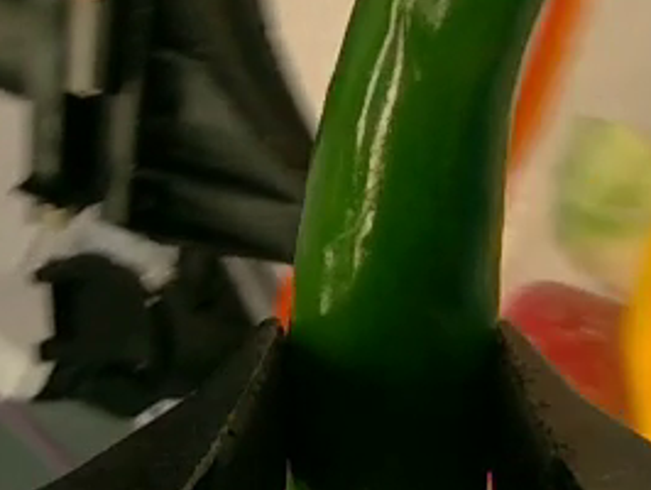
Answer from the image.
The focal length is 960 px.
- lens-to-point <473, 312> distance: 5.0 inches
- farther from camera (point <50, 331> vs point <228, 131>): point <50, 331>
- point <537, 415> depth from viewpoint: 3.9 inches
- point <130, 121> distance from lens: 11.1 inches
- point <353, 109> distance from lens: 4.8 inches
